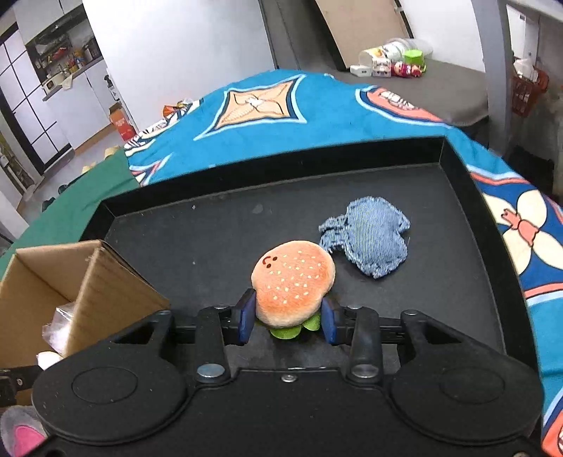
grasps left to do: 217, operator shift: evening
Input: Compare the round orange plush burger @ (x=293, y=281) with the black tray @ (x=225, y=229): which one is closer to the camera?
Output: round orange plush burger
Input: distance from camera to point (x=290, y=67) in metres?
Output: 1.304
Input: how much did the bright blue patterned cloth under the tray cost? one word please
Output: unknown
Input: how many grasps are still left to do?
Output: there are 217 grasps left to do.
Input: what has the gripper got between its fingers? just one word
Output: burger
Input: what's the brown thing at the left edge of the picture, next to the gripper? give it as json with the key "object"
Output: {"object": "cardboard box"}
